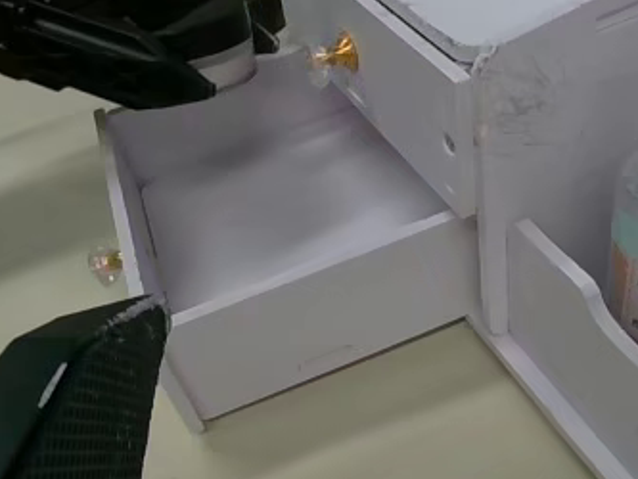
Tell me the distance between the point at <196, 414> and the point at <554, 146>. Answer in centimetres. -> 14.6
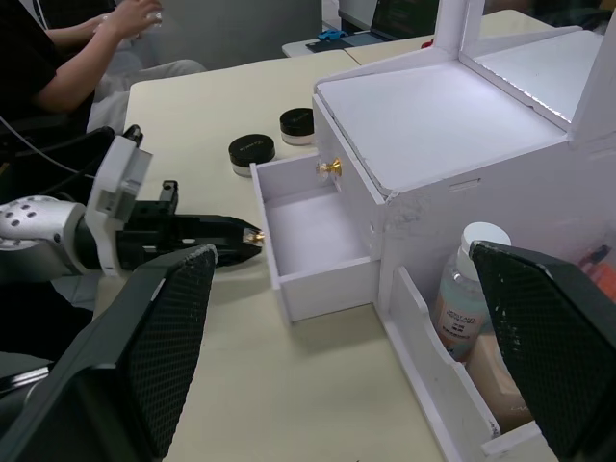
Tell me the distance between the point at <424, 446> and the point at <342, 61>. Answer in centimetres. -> 65.0
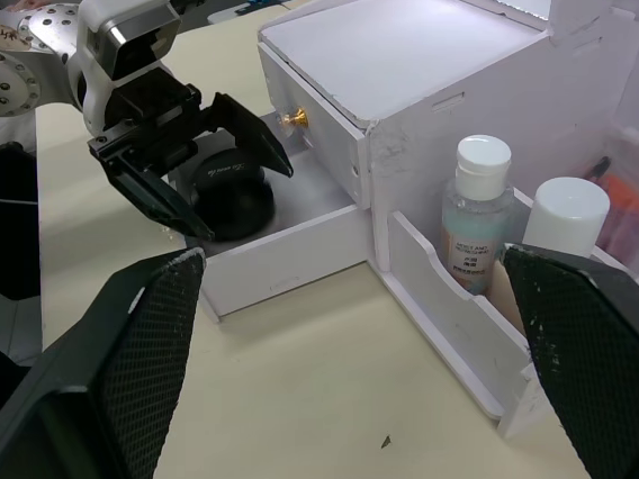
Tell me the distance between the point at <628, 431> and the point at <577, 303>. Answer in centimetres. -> 2.0
